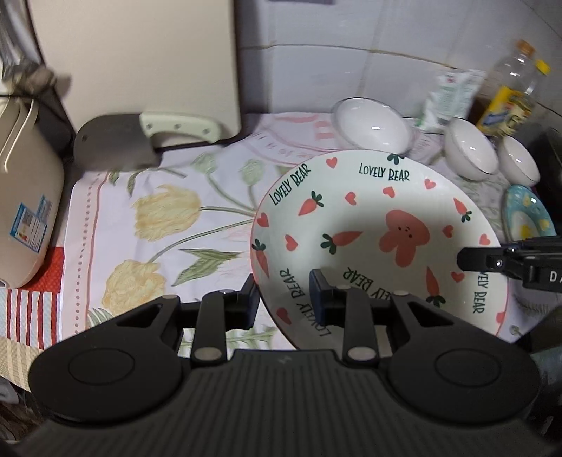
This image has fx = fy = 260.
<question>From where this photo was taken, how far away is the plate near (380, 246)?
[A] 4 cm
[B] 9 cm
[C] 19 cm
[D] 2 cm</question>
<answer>[C] 19 cm</answer>
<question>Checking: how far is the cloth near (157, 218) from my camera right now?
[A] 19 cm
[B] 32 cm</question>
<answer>[B] 32 cm</answer>
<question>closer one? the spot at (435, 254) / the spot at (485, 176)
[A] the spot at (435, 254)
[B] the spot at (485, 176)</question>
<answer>[A] the spot at (435, 254)</answer>
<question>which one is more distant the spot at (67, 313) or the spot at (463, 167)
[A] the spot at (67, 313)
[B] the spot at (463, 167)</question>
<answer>[B] the spot at (463, 167)</answer>
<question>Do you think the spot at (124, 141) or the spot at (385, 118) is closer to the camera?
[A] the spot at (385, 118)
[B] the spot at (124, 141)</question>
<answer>[B] the spot at (124, 141)</answer>
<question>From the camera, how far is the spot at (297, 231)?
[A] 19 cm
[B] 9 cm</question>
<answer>[A] 19 cm</answer>
